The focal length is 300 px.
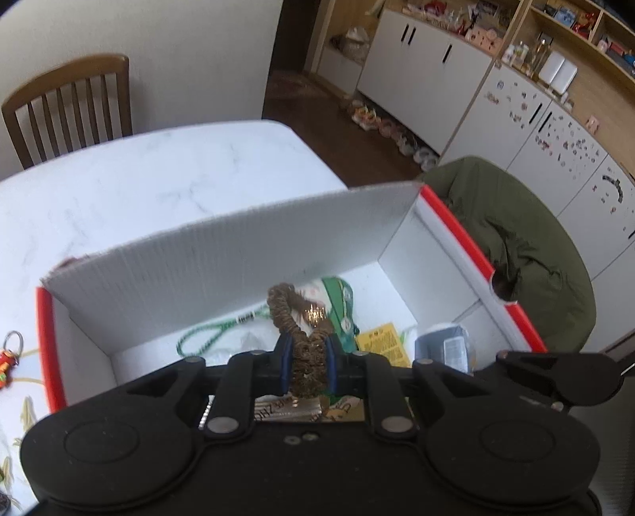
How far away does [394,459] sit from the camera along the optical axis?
5.0 centimetres

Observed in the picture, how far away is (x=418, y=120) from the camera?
69.92 inches

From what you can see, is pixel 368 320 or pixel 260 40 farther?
pixel 260 40

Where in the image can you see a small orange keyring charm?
(5, 363)

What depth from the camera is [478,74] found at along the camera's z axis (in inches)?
49.07

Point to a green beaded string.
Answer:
[210,332]

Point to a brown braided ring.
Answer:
(296, 318)

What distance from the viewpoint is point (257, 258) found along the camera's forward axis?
20.1cm

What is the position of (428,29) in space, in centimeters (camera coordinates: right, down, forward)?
(77.4, -159.1, 135.1)

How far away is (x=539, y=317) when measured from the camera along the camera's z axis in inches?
17.59

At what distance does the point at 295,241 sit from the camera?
8.15 inches

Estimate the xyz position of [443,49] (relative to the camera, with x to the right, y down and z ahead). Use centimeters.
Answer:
(83.6, -140.8, 134.9)

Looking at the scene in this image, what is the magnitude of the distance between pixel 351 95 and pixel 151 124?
6.077ft

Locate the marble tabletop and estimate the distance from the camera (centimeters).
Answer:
[139, 187], 29.8 centimeters

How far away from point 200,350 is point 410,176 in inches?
75.62

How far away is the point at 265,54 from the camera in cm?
91.6

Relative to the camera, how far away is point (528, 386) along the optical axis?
4.87 inches

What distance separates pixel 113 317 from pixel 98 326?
14 millimetres

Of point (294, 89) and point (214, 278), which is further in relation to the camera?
point (294, 89)

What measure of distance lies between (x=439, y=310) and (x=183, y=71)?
110.0cm

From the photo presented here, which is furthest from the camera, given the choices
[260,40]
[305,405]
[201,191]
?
[260,40]
